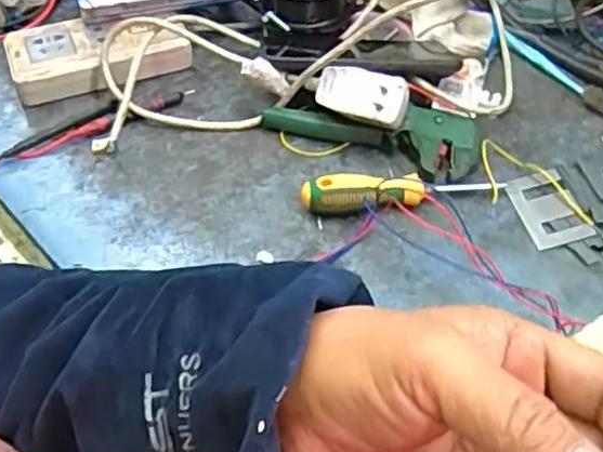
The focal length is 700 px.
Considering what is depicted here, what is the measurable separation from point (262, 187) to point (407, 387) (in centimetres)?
32.6

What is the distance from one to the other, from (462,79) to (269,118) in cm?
17.7

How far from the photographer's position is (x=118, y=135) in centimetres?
56.9

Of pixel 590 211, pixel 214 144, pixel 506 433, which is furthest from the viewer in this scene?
pixel 214 144

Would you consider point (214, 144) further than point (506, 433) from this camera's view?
Yes

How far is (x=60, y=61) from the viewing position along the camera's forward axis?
0.583m

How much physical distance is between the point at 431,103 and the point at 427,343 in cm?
38.2

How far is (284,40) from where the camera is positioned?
0.620m

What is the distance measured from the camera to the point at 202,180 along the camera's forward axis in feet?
1.783

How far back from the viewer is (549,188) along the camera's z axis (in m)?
0.538

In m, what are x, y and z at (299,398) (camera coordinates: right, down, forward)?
(0.000, 0.060, 0.254)

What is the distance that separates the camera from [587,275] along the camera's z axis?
49.4 centimetres

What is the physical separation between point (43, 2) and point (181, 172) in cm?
24.1

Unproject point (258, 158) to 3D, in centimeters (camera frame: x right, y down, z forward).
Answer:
(-3.5, -5.6, 56.2)

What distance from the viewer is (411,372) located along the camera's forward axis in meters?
0.229

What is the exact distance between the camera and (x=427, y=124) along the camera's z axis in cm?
56.1

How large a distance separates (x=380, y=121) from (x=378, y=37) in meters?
0.177

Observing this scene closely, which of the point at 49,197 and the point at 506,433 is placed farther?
the point at 49,197

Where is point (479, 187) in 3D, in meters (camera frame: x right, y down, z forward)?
(0.137, -0.031, 0.534)

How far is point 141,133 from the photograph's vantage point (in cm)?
57.7

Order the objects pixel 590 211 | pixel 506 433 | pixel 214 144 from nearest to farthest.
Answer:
pixel 506 433 < pixel 590 211 < pixel 214 144

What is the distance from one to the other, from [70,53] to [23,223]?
0.517ft
